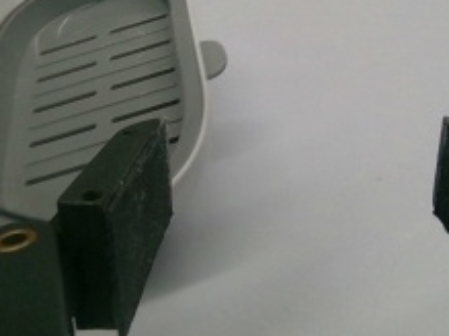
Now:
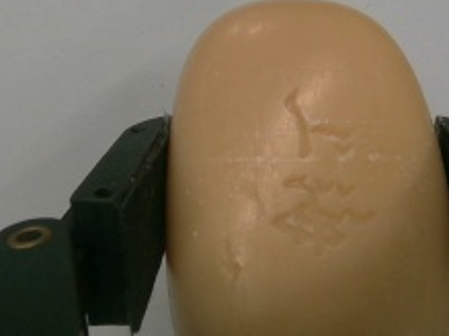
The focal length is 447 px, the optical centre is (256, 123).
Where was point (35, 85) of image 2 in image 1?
[435, 4]
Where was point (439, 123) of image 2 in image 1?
on the gripper
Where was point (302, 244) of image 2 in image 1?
out of view
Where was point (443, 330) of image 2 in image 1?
out of view
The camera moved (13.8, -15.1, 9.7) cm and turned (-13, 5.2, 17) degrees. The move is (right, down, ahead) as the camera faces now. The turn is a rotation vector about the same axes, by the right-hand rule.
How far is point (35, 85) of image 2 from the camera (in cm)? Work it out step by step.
Same point in image 1: (435, 4)
Lens distortion: small
With the camera's turn undone = (435, 4) rotated by (13, -5.2, -17) degrees = (345, -154)
Shift in x = 345 − 35 = 310 px
Pixels from centre = 345 − 256 = 89 px
Depth = (focal length × move right − pixels from centre × move ahead) ÷ shift = (447 × 13.8 − 89 × 9.7) ÷ 310 = (6168.6 − 863.3) ÷ 310 = 5305.3 ÷ 310 = 17.1 cm
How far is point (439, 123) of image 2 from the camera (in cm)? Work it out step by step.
Same point in image 1: it moves with the camera, so can't triangulate
Estimated depth ≈ 9.4 cm
